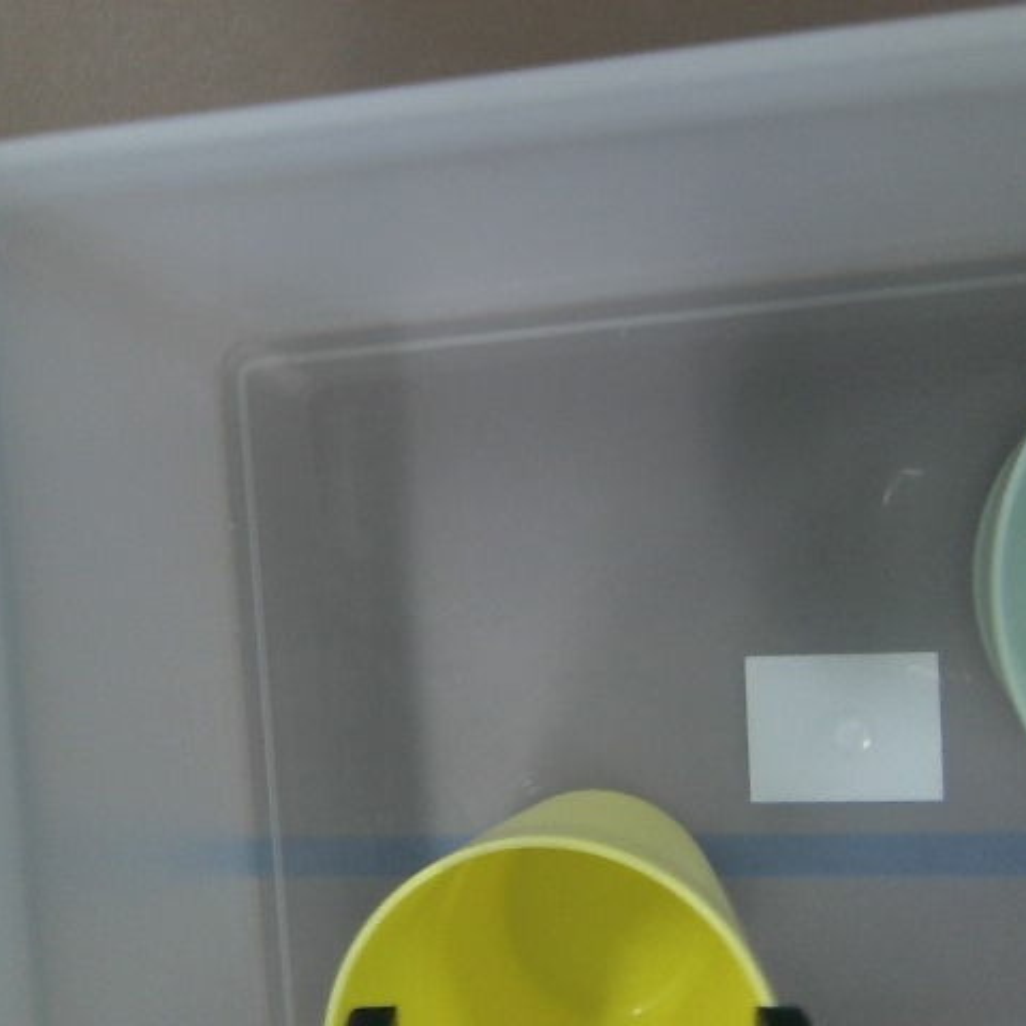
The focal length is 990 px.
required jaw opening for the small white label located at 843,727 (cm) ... 4.4
